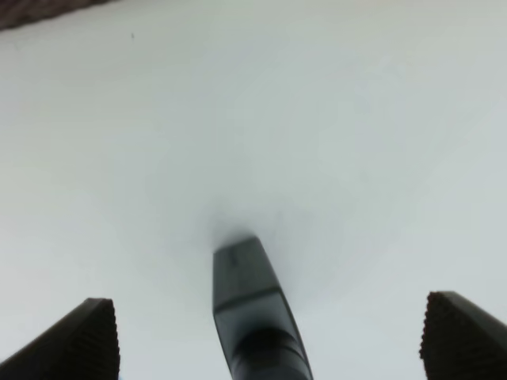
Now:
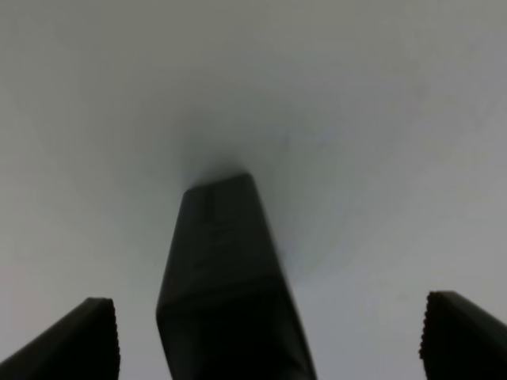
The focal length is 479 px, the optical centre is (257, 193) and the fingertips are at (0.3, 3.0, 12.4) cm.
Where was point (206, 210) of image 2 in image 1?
[230, 262]
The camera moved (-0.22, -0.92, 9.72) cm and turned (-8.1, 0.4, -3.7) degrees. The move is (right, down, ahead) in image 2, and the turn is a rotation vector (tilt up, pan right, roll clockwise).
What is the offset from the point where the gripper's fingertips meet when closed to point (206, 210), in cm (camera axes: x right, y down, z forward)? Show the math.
Same point in image 1: (230, 262)
Lens distortion: small, but the shift is too small to rely on once the turn is undone
Depth ≈ 18.6 cm
Right of the camera = (x - centre x) · depth / focal length = (206 - 257) · 18.6 / 479 = -2.0 cm
Down from the camera = (y - centre y) · depth / focal length = (210 - 193) · 18.6 / 479 = 0.7 cm
Offset = (right, down, depth) - fingertips = (-2.0, 0.7, 18.6) - (0.3, 3.0, 12.4) = (-2.3, -2.3, 6.2) cm
Between the fingers? no
